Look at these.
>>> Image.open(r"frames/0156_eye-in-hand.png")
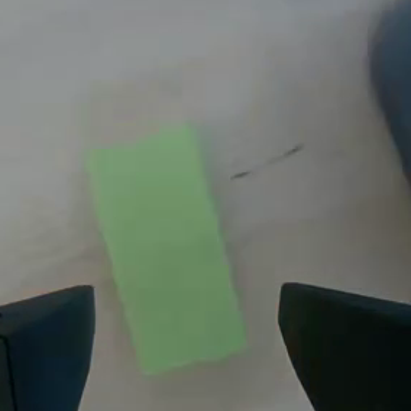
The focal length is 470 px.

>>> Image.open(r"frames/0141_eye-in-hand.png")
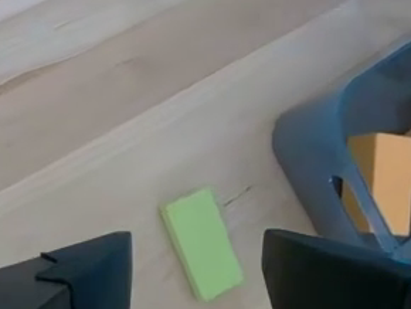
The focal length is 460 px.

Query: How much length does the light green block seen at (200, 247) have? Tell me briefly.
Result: 6 centimeters or so.
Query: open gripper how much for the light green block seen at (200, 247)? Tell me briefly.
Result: Something like 3 centimeters.
